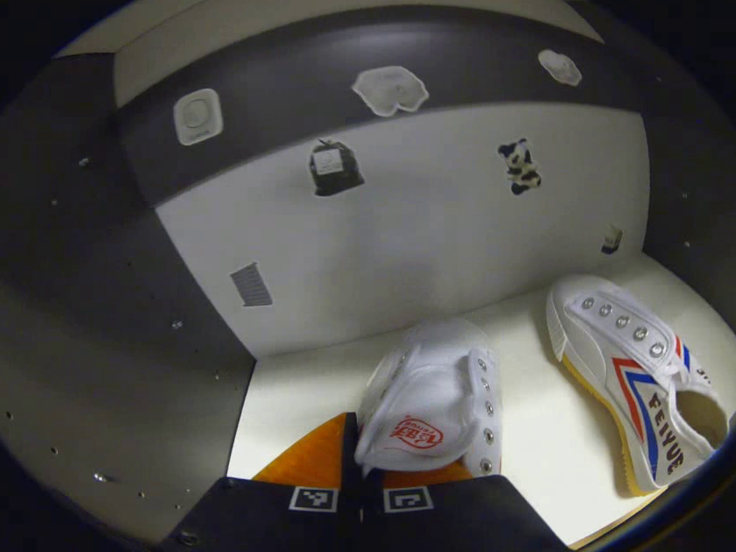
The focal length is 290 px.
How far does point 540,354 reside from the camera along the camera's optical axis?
18.3 centimetres

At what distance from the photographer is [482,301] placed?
234 millimetres

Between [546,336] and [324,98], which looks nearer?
[324,98]

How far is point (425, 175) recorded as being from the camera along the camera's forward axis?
16.9 cm

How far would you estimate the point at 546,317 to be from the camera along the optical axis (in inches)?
8.34

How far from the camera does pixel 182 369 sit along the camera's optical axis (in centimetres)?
15.7

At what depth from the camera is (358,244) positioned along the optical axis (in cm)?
19.6

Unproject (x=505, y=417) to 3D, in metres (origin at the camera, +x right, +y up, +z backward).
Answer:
(0.093, -0.106, -0.149)

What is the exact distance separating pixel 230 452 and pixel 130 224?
21.2cm

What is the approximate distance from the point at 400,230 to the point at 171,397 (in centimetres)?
20.6

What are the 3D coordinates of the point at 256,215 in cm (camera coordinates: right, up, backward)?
(-7.7, 4.8, -18.0)

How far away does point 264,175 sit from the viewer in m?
0.163

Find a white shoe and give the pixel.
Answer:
[434,397]

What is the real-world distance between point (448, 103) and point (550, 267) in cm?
17.6

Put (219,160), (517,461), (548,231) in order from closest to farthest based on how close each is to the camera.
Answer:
(517,461), (219,160), (548,231)

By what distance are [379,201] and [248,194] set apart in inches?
3.49

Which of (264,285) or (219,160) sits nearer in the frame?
(219,160)

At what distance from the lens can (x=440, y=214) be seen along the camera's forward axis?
0.609 feet
